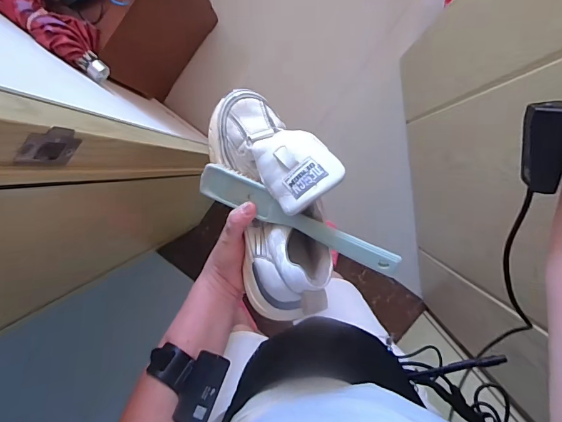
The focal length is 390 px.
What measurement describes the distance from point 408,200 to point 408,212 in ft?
0.125

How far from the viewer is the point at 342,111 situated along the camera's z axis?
4.332 ft

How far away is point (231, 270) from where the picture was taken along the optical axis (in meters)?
0.454

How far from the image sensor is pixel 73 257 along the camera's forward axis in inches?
23.85

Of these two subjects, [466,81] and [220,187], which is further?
[466,81]

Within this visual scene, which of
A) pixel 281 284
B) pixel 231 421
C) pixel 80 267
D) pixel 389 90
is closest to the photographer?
pixel 281 284

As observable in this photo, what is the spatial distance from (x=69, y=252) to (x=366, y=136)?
0.985m

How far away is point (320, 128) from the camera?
1372 mm

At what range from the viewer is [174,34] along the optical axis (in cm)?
109.9

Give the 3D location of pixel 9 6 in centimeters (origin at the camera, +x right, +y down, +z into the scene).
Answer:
(-53.7, -40.4, 71.4)

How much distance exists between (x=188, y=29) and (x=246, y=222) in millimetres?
927

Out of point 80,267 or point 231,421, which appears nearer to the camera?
point 231,421

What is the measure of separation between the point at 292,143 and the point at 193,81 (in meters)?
0.992

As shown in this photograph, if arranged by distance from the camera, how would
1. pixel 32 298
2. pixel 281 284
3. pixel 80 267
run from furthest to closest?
pixel 80 267
pixel 32 298
pixel 281 284

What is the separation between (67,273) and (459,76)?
2.718 ft

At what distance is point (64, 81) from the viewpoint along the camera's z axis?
662 millimetres

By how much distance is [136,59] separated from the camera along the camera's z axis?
1.058 m

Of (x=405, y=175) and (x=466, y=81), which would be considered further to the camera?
(x=405, y=175)

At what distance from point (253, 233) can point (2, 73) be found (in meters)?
0.449

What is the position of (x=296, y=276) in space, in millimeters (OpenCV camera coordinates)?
(14, 64, 382)

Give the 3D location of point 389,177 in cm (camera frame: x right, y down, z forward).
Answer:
(34.7, -11.1, 127.2)

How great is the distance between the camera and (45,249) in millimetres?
556

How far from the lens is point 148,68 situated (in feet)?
3.629
